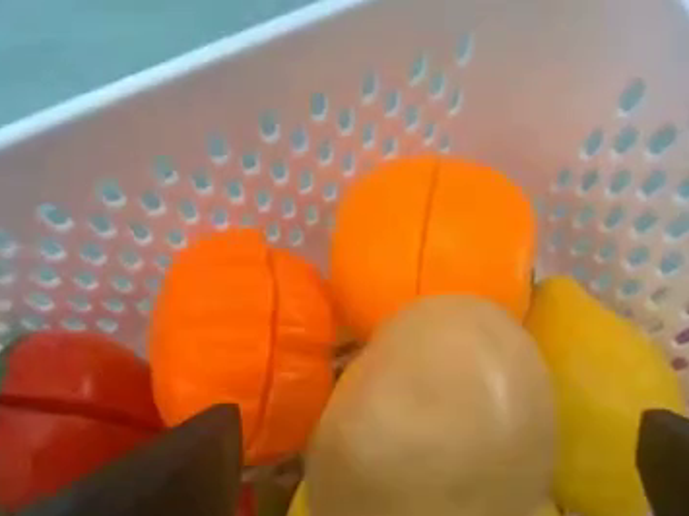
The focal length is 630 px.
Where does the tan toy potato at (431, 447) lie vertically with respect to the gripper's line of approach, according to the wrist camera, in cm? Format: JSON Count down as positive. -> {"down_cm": -0.3}
